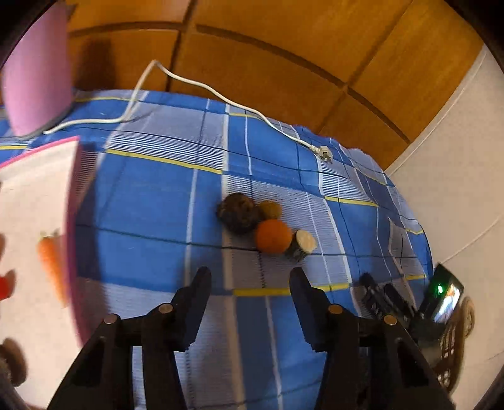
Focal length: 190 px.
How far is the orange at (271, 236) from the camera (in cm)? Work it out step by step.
Physical size ≈ 3.9 cm
Endpoints: (255, 236), (292, 236)
Size in pixels = 292 − 255 = 37 px
Depth = focal length × physical size ÷ size in pixels = 190 × 3.9 ÷ 37 = 20.0 cm
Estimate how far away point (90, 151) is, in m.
0.18
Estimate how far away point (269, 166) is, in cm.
30.2
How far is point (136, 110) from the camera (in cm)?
25.4
